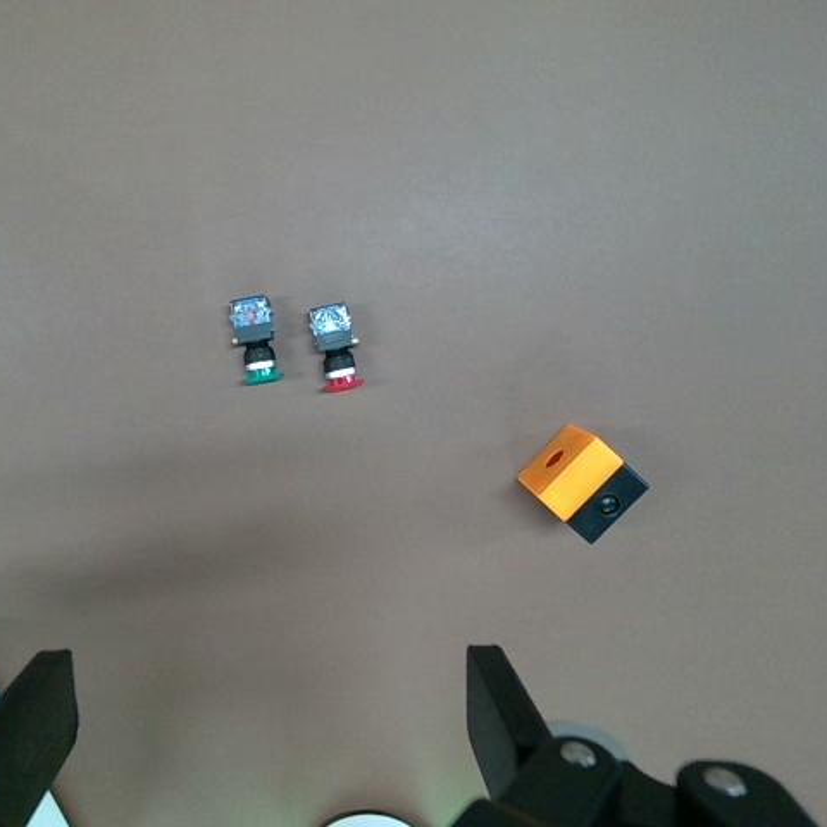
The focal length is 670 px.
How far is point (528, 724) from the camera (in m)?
0.116
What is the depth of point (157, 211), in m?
0.621
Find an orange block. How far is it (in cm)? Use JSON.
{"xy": [574, 466], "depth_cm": 56.4}
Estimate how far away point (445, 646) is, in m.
0.675
